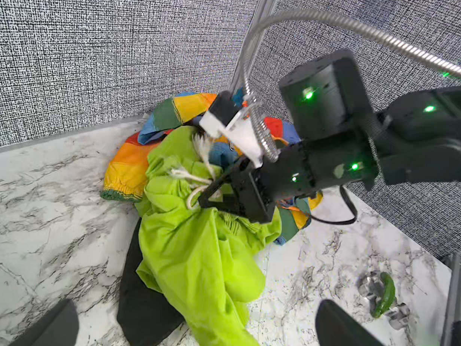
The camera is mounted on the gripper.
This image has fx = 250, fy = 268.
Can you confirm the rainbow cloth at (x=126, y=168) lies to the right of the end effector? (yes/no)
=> no
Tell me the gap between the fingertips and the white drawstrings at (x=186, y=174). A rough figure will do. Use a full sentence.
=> Distance from the claw tips to the white drawstrings at (x=186, y=174) is estimated at 260 millimeters.
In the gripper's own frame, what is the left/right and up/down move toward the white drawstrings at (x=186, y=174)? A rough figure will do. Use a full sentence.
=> In the gripper's frame, pointing the fingers straight at the white drawstrings at (x=186, y=174) calls for a shift of 7 millimeters to the left and 75 millimeters down.
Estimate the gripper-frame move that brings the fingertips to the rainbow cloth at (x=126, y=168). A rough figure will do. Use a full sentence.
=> The fingertips will meet the rainbow cloth at (x=126, y=168) after a gripper-frame move of 117 millimeters to the left, 113 millimeters down and 342 millimeters forward.
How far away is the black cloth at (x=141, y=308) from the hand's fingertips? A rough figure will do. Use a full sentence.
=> The black cloth at (x=141, y=308) is located 274 millimeters from the end effector's fingertips.
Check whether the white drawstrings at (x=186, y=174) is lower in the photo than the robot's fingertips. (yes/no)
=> No.
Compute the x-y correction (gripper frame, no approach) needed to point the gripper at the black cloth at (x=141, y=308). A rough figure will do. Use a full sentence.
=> Aligning the claw with the black cloth at (x=141, y=308) in gripper coordinates takes 67 millimeters to the left and 214 millimeters down.
